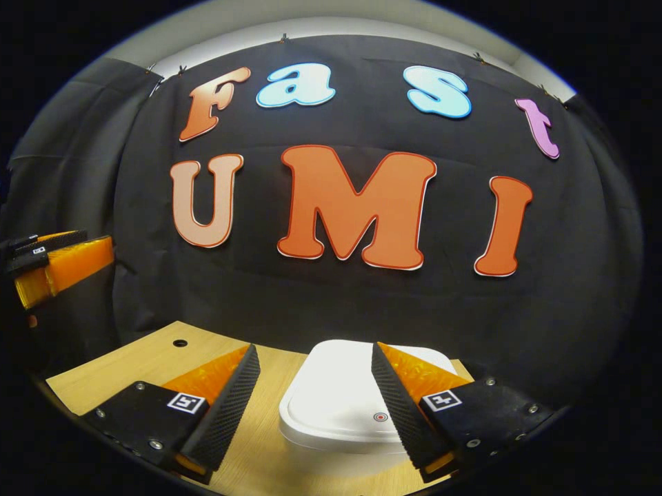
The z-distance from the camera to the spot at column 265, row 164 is 19.0 inches.
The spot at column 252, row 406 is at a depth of 13.8 inches.
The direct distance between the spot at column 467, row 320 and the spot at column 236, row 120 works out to 35.6 inches.
